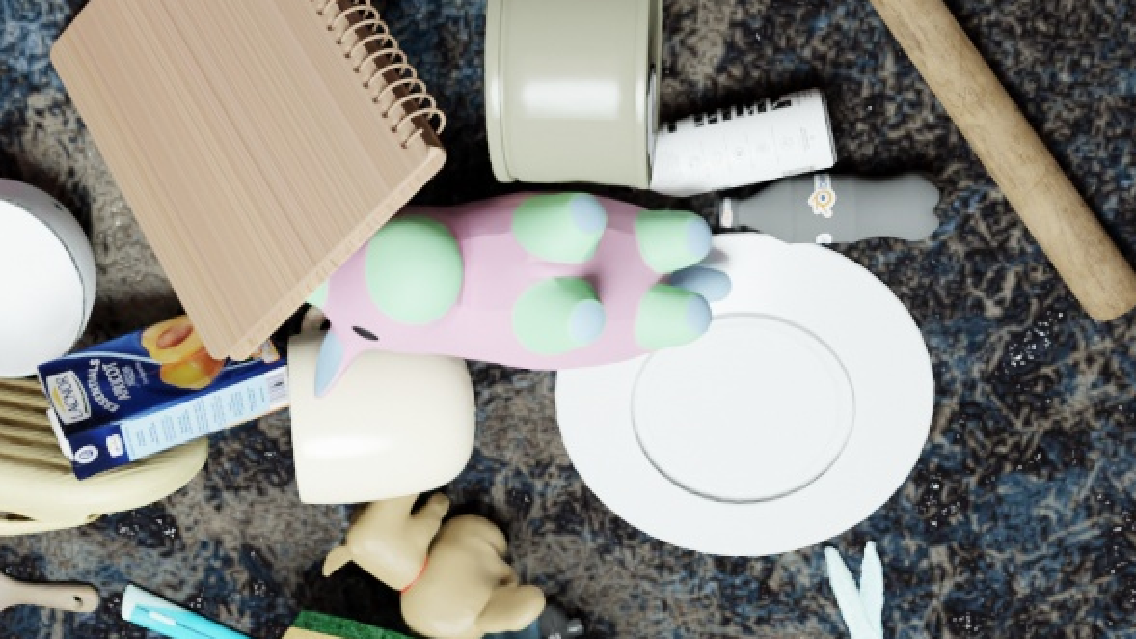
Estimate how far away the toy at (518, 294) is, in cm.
91.1
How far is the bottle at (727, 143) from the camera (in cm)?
91.0
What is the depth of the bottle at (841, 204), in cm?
91.7
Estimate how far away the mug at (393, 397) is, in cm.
98.7
